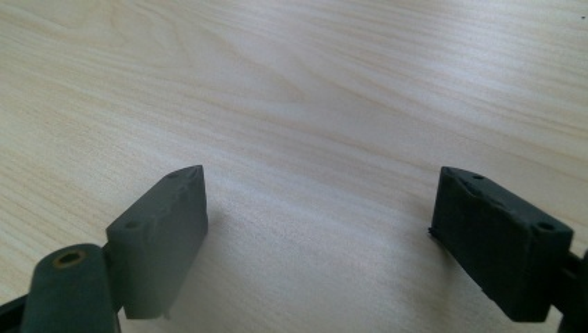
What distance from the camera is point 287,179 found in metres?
0.11

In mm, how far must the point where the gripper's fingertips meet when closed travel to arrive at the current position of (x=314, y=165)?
7

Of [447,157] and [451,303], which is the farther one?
[447,157]

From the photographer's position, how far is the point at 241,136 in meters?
0.12

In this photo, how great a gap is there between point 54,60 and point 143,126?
0.07m

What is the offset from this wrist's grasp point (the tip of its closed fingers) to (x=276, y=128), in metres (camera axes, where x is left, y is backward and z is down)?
(0.016, -0.011, -0.022)

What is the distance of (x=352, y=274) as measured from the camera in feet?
0.32

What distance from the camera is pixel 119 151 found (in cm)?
11.9

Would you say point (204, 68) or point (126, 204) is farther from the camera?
point (204, 68)

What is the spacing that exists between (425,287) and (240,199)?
0.07 meters

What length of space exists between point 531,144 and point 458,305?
74 millimetres

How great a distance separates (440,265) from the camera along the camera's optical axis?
97mm

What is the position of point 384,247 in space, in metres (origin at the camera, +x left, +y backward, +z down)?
(-0.030, -0.100, 0.027)

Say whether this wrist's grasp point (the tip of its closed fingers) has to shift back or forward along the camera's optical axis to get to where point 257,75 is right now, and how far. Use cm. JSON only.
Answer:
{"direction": "forward", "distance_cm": 2.6}

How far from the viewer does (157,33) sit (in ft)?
0.50

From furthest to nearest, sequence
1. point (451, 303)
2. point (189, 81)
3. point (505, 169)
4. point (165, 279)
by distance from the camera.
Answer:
1. point (189, 81)
2. point (505, 169)
3. point (451, 303)
4. point (165, 279)

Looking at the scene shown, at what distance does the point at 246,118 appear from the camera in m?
0.13

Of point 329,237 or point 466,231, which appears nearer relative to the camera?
point 466,231

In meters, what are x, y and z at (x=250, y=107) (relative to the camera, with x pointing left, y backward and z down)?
(0.018, -0.129, -0.025)

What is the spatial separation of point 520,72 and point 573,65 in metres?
0.03

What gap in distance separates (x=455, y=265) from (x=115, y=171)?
0.12 meters

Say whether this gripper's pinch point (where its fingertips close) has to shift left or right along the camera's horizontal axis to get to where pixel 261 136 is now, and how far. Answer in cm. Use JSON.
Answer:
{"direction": "left", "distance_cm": 2.2}

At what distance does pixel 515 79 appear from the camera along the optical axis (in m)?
0.14

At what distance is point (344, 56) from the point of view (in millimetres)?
144

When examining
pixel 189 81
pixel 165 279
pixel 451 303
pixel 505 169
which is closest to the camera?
pixel 165 279

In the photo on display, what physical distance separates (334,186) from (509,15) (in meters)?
0.14

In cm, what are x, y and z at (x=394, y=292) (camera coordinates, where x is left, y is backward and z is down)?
(-3.2, -9.4, 3.9)
